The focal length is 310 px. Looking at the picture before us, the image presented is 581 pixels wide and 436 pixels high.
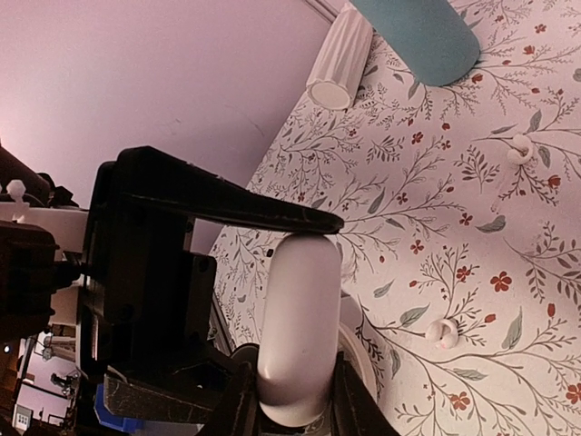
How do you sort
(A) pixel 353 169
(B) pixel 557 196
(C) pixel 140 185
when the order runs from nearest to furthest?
(C) pixel 140 185 < (B) pixel 557 196 < (A) pixel 353 169

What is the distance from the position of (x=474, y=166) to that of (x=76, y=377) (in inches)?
158.34

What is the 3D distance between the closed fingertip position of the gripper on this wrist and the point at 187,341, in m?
0.07

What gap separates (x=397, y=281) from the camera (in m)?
0.28

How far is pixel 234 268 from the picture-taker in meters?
0.56

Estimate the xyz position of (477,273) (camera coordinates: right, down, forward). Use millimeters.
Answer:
(151, 47, 217)

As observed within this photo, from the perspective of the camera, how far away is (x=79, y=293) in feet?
0.36

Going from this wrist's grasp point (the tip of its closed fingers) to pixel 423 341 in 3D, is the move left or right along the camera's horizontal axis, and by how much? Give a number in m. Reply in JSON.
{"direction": "right", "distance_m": 0.110}

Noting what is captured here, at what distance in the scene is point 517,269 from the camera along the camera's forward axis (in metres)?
0.19

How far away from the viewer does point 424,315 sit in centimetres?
24.1

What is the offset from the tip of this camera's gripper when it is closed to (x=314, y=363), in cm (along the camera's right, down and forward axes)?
(0.5, -1.1, -1.4)

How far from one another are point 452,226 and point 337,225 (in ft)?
0.66

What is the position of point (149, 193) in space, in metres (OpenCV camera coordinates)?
(-0.050, -0.008, 0.102)

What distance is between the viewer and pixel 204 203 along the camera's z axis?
10.0 cm

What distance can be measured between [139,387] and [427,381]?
0.702ft

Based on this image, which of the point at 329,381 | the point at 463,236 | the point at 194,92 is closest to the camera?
the point at 329,381

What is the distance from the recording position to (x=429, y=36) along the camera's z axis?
0.885 ft

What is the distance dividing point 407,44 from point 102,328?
1.193 feet

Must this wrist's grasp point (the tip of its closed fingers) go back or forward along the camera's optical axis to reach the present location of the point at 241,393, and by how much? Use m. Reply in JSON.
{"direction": "back", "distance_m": 0.021}

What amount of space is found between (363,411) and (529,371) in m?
0.18

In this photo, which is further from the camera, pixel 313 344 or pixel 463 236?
pixel 463 236

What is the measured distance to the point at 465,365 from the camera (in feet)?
0.63

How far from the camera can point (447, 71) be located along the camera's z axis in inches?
11.77

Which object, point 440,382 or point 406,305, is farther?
point 406,305

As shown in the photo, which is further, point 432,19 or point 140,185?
point 432,19

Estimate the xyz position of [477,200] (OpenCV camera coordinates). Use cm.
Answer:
(16.6, -1.4, 24.3)

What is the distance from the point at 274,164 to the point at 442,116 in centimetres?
36.9
